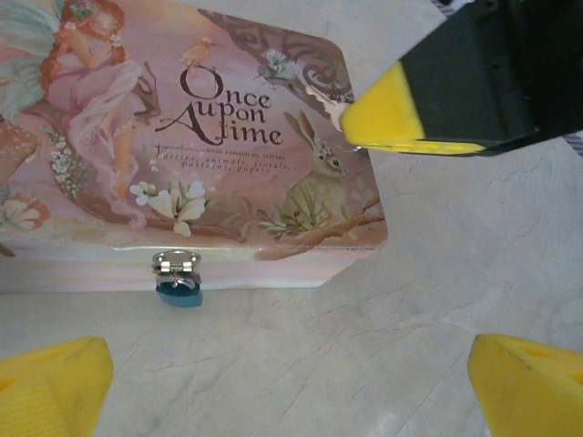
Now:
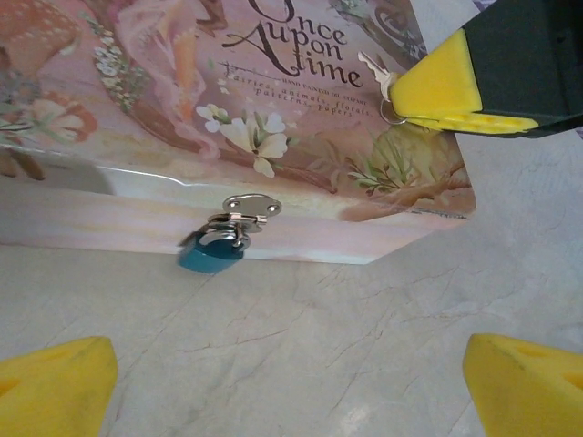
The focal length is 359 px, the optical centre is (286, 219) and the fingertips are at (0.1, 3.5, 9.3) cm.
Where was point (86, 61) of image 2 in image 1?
[44, 164]
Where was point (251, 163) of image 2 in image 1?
[172, 226]
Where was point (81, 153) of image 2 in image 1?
[37, 237]
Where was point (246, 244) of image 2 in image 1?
[187, 284]
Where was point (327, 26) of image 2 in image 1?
[253, 94]
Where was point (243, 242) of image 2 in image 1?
[182, 283]
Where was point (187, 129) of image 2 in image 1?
[120, 206]
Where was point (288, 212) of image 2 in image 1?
[209, 259]
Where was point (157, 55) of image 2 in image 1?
[100, 149]
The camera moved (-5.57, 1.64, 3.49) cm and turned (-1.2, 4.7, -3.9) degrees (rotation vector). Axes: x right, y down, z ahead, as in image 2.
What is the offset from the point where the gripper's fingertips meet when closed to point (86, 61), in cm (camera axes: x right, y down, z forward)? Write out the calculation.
In image 1: (44, 164)
Lens distortion: small
Without the rotation = (44, 164) rotated by (1.2, -4.7, 3.9) degrees = (2, 134)
Parallax in x = 2 - 86 = -84 px
Pixels from centre = 2 - 286 = -284 px
Depth = (focal length * move right - pixels from centre * move ahead) / parallax = (359 * (-5.57) - (-284) * 3.49) / (-84) = (-1999.63 - (-991.16)) / (-84) = -1008.47 / (-84) = 12.0 cm
Right of the camera ≈ -6.8 cm
Down from the camera ≈ -5.4 cm
From the fingertips = (right, down, depth) - fingertips = (-6.8, -5.4, 12.0) - (0.1, 3.5, 9.3) = (-6.9, -8.9, 2.7) cm
Is that point where the fingertips would close? no
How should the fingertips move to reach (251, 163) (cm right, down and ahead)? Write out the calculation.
In image 1: (172, 226)
Lens distortion: small
Without the rotation = (172, 226) rotated by (1.2, -4.7, 3.9) degrees = (139, 210)
Parallax in x = 139 - 251 = -112 px
Pixels from centre = 139 - 286 = -147 px
Depth = (focal length * move right - pixels from centre * move ahead) / parallax = (359 * (-5.57) - (-147) * 3.49) / (-112) = (-1999.63 - (-513.03)) / (-112) = -1486.6 / (-112) = 13.3 cm
Right of the camera = (x - centre x) * depth / focal length = (251 - 286) * 13.3 / 359 = -1.3 cm
Down from the camera = (y - centre y) * depth / focal length = (163 - 219) * 13.3 / 359 = -2.1 cm
From the fingertips = (right, down, depth) - fingertips = (-1.3, -2.1, 13.3) - (0.1, 3.5, 9.3) = (-1.4, -5.6, 4.0) cm
Is that point where the fingertips would close? no
